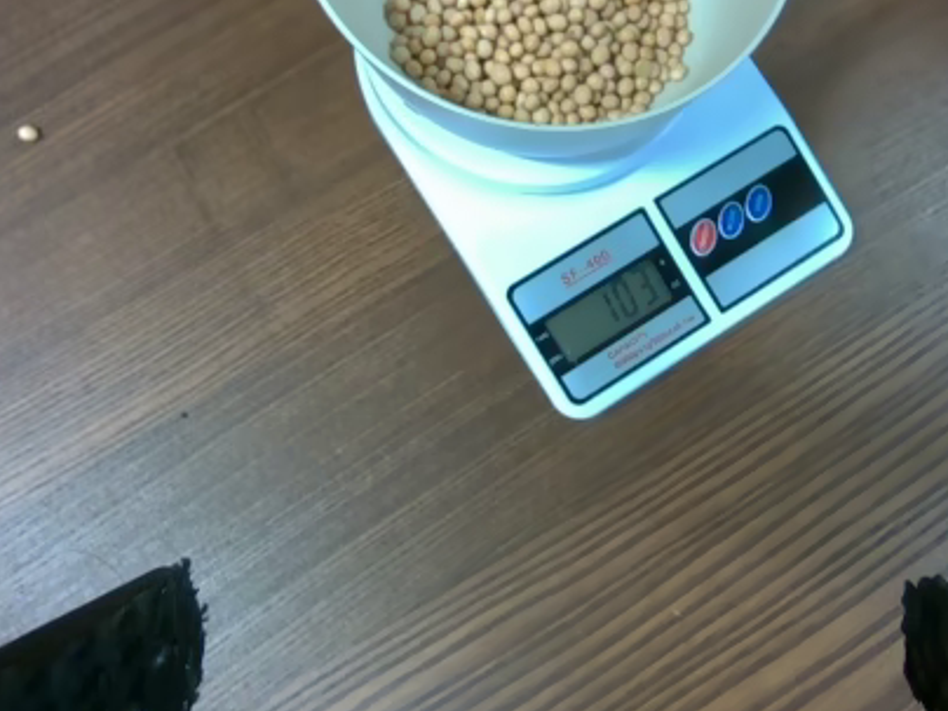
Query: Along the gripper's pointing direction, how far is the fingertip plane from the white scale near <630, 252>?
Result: 22.9 cm.
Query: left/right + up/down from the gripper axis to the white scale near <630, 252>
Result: Right by 2.4 cm, down by 3.2 cm.
